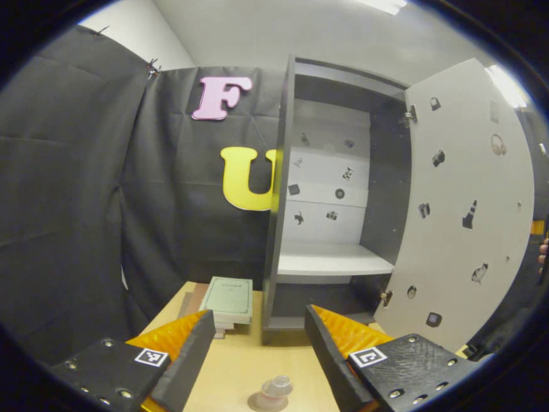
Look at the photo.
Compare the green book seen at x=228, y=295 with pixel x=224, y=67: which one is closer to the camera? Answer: Looks like the green book seen at x=228, y=295.
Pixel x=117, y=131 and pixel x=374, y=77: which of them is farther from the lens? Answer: It's pixel x=117, y=131.
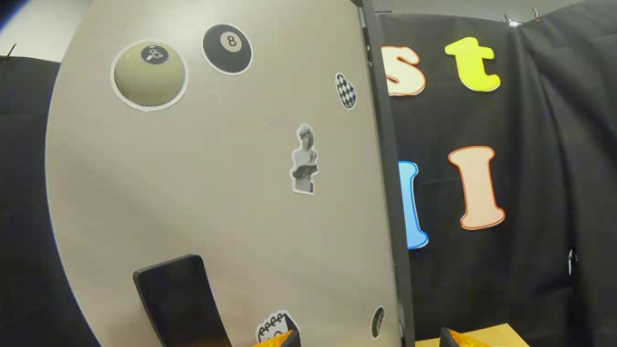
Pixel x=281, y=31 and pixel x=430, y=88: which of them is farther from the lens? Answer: It's pixel x=430, y=88.
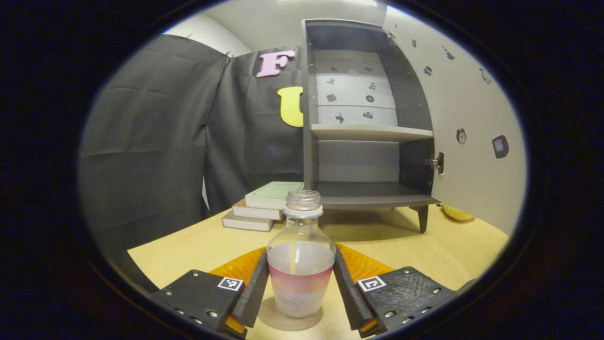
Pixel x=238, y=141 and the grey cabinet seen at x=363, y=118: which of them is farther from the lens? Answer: It's pixel x=238, y=141.
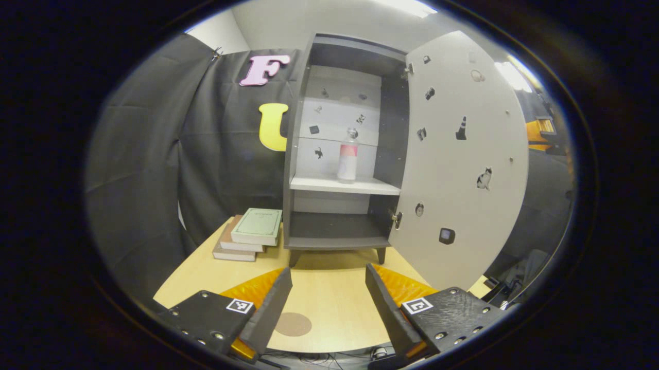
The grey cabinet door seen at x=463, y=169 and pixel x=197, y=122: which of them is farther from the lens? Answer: It's pixel x=197, y=122.
